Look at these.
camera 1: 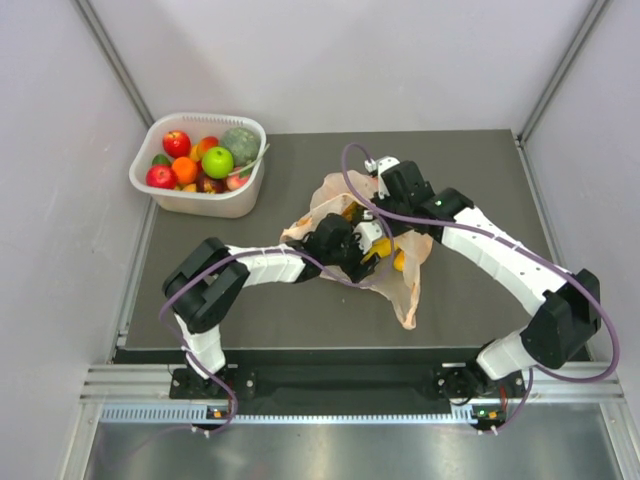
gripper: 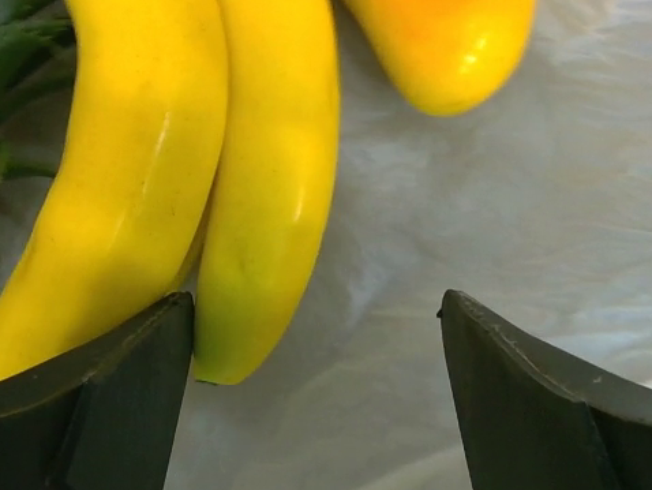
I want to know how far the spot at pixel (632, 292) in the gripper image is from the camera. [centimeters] 17.7 cm.
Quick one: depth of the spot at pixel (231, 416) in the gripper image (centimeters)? 17.3 cm.
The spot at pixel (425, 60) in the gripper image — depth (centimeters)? 14.7 cm.
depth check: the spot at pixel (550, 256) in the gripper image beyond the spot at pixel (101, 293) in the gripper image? Yes.
